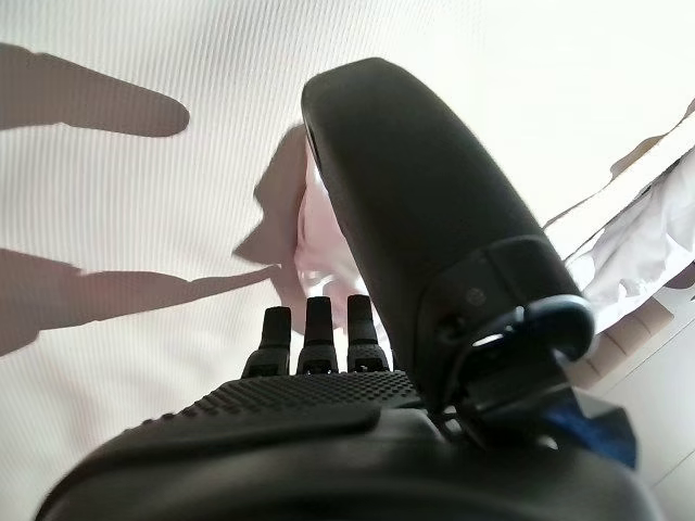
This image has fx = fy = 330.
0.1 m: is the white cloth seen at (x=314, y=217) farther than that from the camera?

yes

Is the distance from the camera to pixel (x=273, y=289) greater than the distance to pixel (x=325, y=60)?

yes

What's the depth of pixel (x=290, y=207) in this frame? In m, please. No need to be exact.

~0.23 m

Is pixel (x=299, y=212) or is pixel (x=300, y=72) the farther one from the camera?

pixel (x=299, y=212)

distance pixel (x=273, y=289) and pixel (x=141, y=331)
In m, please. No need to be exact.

~0.10 m

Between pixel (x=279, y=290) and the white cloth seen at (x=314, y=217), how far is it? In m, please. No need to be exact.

~0.09 m

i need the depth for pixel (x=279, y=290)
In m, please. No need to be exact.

~0.27 m

